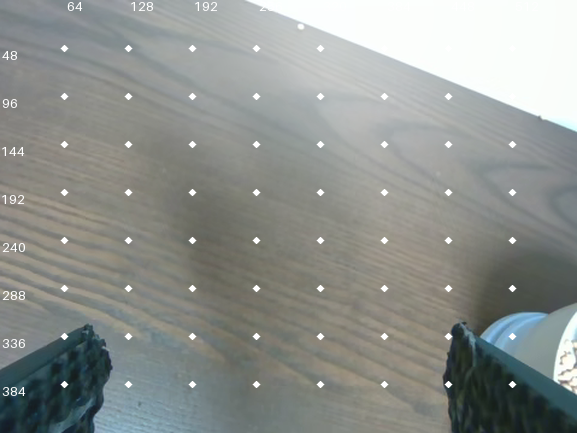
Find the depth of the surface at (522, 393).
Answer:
7.0 centimetres
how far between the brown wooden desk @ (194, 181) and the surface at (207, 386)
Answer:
16.5 centimetres
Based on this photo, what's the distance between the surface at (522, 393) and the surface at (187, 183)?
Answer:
30.0 centimetres
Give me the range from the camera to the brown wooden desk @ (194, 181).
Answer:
33.7 centimetres
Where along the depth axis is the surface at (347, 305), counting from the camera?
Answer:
33.4 centimetres
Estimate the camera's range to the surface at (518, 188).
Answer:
42.1 centimetres
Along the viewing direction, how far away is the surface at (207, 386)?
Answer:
28.8 centimetres
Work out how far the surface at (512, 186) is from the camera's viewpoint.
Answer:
42.0 centimetres
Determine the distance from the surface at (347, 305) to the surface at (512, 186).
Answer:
23.5 centimetres
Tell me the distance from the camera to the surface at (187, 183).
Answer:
33.4 centimetres
